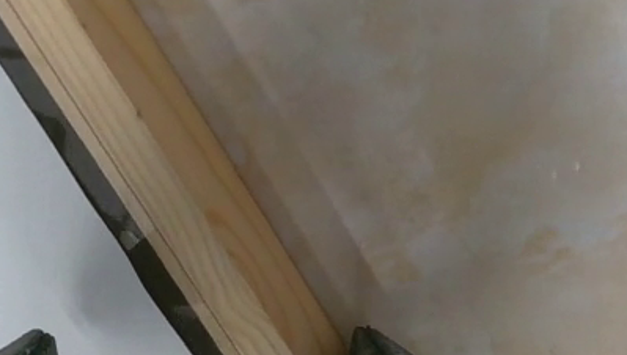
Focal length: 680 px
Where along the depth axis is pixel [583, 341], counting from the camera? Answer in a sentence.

From the lens, pixel [583, 341] is about 0.139 m away.

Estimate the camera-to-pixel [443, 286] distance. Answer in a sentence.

The depth of pixel [443, 286] is 0.143 m.

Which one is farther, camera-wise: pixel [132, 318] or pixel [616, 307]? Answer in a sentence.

As for pixel [132, 318] and pixel [616, 307], the farther away is pixel [132, 318].

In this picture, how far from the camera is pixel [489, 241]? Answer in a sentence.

Seen from the camera, pixel [489, 241] lies at a depth of 0.138 m.

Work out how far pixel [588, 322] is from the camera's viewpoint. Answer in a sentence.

The camera is separated from pixel [588, 322] by 0.138 m.

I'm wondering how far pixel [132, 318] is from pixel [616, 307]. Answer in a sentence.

distance from pixel [616, 307] to pixel [132, 318] is roughly 0.109 m

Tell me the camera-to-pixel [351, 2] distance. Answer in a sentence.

Pixel [351, 2] appears at a camera distance of 0.129 m.

